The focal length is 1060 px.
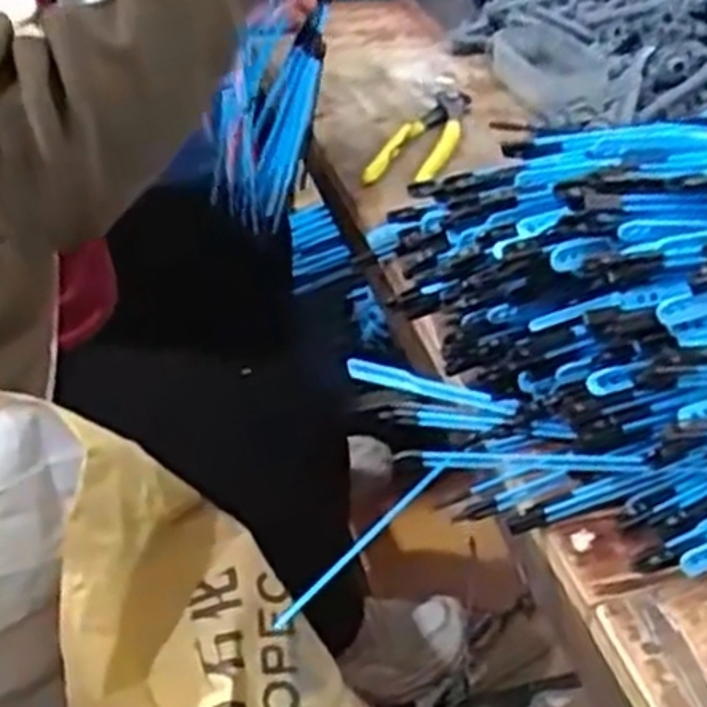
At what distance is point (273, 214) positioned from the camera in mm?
926

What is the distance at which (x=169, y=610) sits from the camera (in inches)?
31.23

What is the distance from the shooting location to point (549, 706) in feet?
3.343

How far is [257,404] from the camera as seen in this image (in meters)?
0.976

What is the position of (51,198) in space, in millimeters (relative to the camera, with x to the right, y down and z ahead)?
(-168, -86, 588)

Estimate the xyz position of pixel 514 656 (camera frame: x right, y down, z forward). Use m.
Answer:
(0.219, 0.411, 1.424)

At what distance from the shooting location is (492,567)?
59.87 inches

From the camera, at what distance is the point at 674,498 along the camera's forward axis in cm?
47.3

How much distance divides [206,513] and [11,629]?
0.543 feet

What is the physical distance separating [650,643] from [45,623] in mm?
516

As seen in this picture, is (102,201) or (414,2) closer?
(102,201)

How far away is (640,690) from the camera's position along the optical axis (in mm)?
421

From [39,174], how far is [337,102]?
0.426 metres

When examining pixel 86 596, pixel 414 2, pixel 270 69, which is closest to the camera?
pixel 86 596

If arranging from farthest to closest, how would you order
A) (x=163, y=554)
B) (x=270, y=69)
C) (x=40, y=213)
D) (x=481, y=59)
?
1. (x=481, y=59)
2. (x=270, y=69)
3. (x=163, y=554)
4. (x=40, y=213)

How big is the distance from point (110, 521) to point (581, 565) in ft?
1.170

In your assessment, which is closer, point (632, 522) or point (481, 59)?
point (632, 522)

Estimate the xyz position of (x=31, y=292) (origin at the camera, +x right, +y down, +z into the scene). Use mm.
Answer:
(-235, -44, 771)

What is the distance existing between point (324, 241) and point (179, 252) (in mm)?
561

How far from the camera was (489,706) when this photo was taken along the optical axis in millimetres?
1327

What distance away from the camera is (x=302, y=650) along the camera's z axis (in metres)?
0.792

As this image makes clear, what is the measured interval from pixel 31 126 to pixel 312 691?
452 millimetres

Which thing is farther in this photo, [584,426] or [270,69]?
[270,69]
